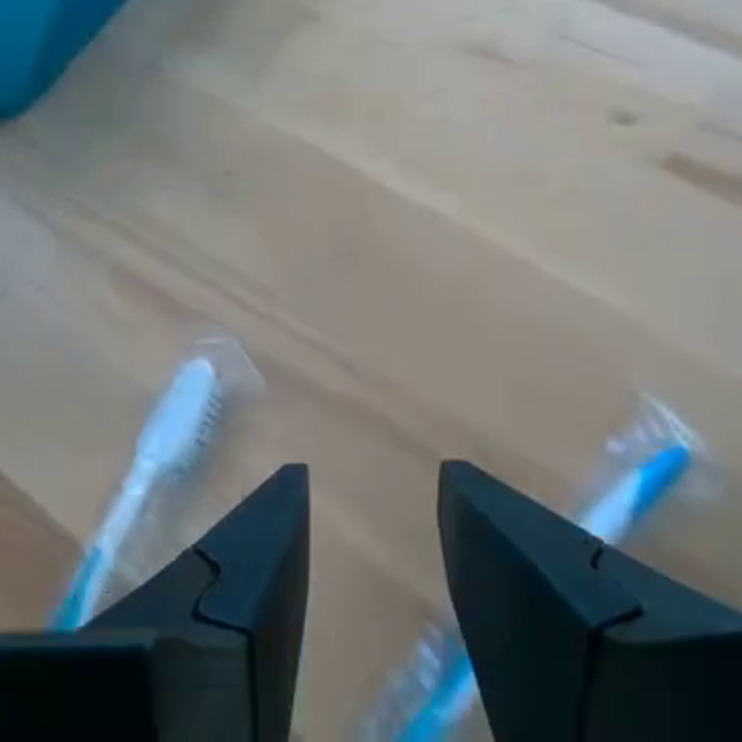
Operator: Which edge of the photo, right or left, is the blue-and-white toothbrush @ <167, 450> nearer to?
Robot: left
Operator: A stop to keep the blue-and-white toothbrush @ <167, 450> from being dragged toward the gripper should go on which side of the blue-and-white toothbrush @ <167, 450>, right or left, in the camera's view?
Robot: right
